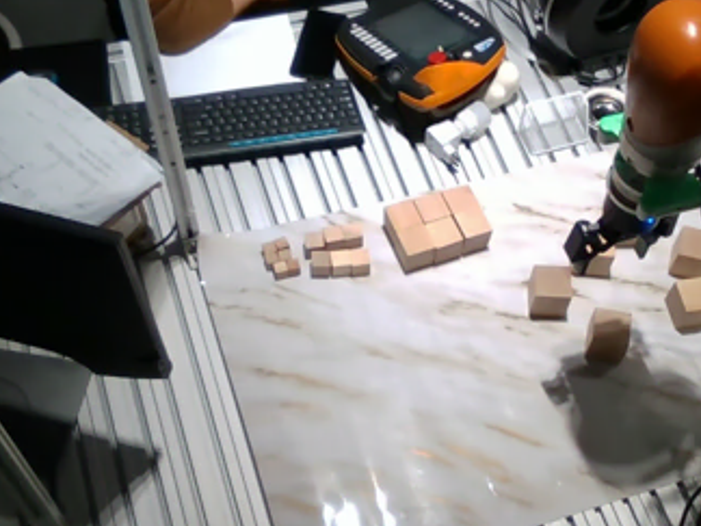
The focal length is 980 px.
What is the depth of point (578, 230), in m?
1.24
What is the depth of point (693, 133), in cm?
102.2
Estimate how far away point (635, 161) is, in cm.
111.0
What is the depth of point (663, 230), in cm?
130.6
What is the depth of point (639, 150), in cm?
108.4
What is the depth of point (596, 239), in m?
1.27
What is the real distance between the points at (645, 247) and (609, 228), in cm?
10.8
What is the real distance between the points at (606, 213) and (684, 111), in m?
0.25
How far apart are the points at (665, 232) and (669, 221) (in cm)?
2.7
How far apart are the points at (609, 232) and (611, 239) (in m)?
0.01
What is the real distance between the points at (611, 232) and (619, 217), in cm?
4.6
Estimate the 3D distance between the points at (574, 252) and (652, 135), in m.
0.24
